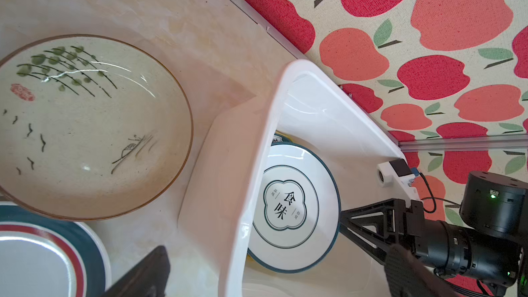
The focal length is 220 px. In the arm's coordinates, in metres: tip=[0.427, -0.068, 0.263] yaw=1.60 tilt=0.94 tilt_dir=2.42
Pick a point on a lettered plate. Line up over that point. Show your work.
Lettered plate: pixel (34, 260)
Spot straight below the gripper: (147, 200)
Gap right in the image ≈ -0.082 m
Gap up in the image ≈ -0.047 m
Image right, in the arm's axes = (cos(yaw), sin(yaw)) = (cos(1.60), sin(1.60)) = (-0.029, 1.000)
Image up, in the arm's axes = (-sin(yaw), cos(yaw)) = (-1.000, -0.029)
Move = gap right × image right + gap up × image up = -0.082 × (-0.029, 1.000) + (-0.047) × (-1.000, -0.029) = (0.049, -0.081) m
Goal = tip + move = (0.427, -0.068) + (0.049, -0.081) = (0.476, -0.149) m
Length of the move = √(0.049² + (-0.081)²) = 0.095 m
Lined up before moving (within 0.02 m)? 0.095 ≥ 0.02, so no
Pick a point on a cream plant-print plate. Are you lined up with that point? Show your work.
Cream plant-print plate: pixel (81, 118)
Spot straight below the gripper: (147, 200)
Gap right in the image ≈ -0.064 m
Gap up in the image ≈ 0.082 m
Image right, in the arm's axes = (cos(yaw), sin(yaw)) = (cos(1.60), sin(1.60)) = (-0.029, 1.000)
Image up, in the arm's axes = (-sin(yaw), cos(yaw)) = (-1.000, -0.029)
Move = gap right × image right + gap up × image up = -0.064 × (-0.029, 1.000) + 0.082 × (-1.000, -0.029) = (-0.080, -0.066) m
Goal = tip + move = (0.427, -0.068) + (-0.080, -0.066) = (0.347, -0.134) m
Length of the move = √((-0.080)² + (-0.066)²) = 0.104 m
Lined up (within 0.02 m)? 0.104 ≥ 0.02, so no
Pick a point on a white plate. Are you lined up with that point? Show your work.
White plate: pixel (293, 235)
Spot straight below the gripper: (147, 200)
Gap right in the image ≈ 0.145 m
Gap up in the image ≈ -0.044 m
Image right, in the arm's axes = (cos(yaw), sin(yaw)) = (cos(1.60), sin(1.60)) = (-0.029, 1.000)
Image up, in the arm's axes = (-sin(yaw), cos(yaw)) = (-1.000, -0.029)
Move = gap right × image right + gap up × image up = 0.145 × (-0.029, 1.000) + (-0.044) × (-1.000, -0.029) = (0.040, 0.146) m
Goal = tip + move = (0.427, -0.068) + (0.040, 0.146) = (0.467, 0.078) m
Length of the move = √(0.040² + 0.146²) = 0.151 m
Lined up (within 0.02 m)? 0.151 ≥ 0.02, so no
